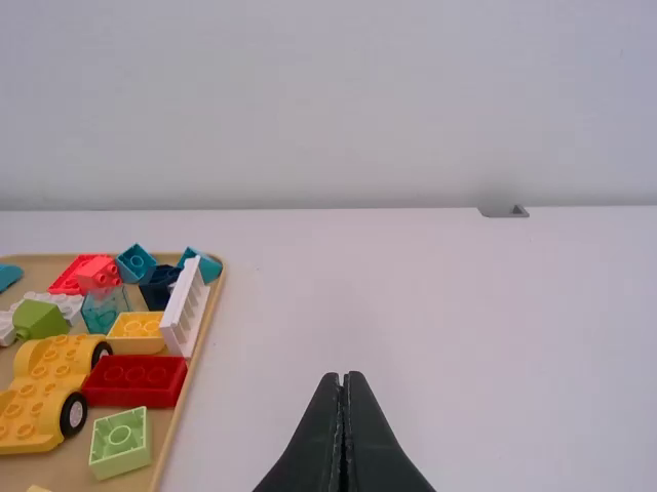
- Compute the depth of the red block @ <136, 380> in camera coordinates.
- 28.8 centimeters
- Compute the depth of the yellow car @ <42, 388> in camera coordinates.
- 28.2 centimeters
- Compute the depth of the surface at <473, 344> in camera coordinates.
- 35.0 centimeters
